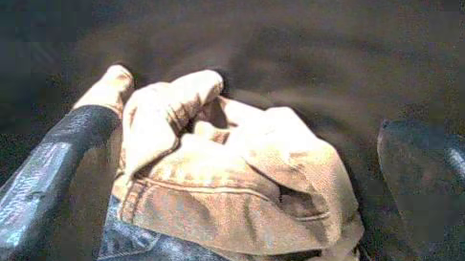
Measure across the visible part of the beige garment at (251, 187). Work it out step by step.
True size: about 8.7 cm
Edges: (226, 257), (282, 108)
Size in pixels = sqrt((282 - 226)^2 + (257 - 108)^2) = 159 px
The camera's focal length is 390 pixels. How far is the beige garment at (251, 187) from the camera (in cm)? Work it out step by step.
Distance from the camera = focal length * true size / size in pixels = 390 * 8.7 / 159 = 21.3 cm
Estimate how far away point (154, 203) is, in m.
0.192
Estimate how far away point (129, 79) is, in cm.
23.1
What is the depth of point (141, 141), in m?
0.199
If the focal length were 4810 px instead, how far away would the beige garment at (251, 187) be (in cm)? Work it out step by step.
Distance from the camera = focal length * true size / size in pixels = 4810 * 8.7 / 159 = 263.2 cm
